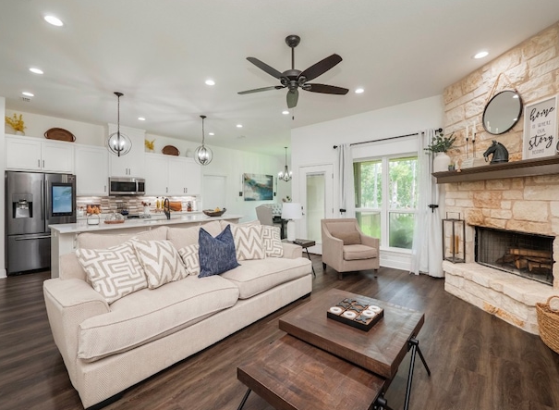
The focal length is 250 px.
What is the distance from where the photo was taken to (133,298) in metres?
2.07

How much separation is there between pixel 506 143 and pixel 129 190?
6773 mm

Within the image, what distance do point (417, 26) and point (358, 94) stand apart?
5.49 feet

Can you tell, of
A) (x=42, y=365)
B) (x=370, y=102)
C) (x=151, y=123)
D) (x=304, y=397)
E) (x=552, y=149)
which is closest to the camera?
(x=304, y=397)

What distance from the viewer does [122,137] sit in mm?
4164

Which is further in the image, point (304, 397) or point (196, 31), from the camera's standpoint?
point (196, 31)

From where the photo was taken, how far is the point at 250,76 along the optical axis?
3.45 metres

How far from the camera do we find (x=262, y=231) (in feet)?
12.0

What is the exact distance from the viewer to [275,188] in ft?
33.0

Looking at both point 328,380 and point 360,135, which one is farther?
point 360,135

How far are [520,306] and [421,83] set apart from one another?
308 centimetres

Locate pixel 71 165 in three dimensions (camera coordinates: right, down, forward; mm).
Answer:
(-4181, -801, 5198)

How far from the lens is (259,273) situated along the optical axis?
2795mm

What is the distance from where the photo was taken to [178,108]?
4.70m

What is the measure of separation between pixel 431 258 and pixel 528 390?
8.43ft

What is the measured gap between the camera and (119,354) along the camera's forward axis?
1728mm

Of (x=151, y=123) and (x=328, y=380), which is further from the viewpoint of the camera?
(x=151, y=123)

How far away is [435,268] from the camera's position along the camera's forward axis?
4114 millimetres

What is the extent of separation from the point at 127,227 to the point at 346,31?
12.9 feet

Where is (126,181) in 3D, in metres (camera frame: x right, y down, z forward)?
(-3.45, -0.52, 5.80)

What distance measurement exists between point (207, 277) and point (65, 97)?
4.05 m

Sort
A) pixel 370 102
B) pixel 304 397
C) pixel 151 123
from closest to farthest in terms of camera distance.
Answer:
pixel 304 397 < pixel 370 102 < pixel 151 123

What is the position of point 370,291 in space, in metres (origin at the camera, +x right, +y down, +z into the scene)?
(1.29, 1.22, 3.59)
